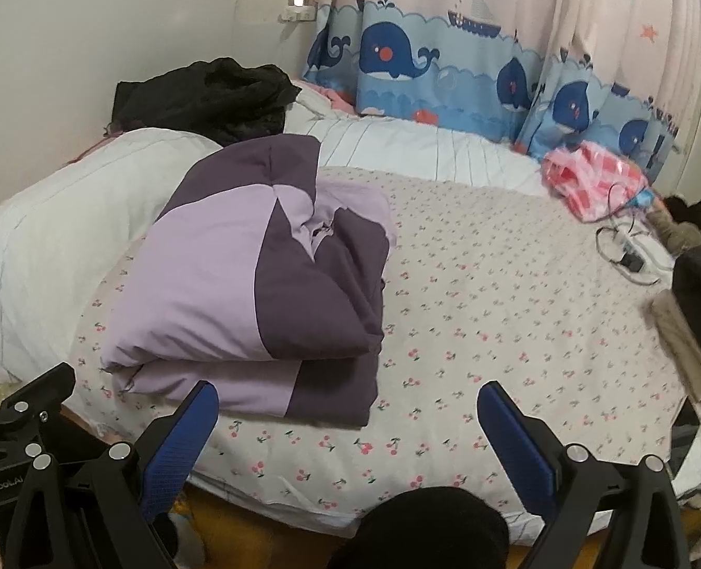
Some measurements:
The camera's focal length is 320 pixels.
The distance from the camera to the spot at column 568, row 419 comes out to 30 cm.
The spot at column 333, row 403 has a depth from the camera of 27 cm.
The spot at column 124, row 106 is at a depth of 63 cm.
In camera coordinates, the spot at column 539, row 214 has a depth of 73 cm.
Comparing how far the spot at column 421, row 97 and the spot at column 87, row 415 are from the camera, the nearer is the spot at column 87, row 415.
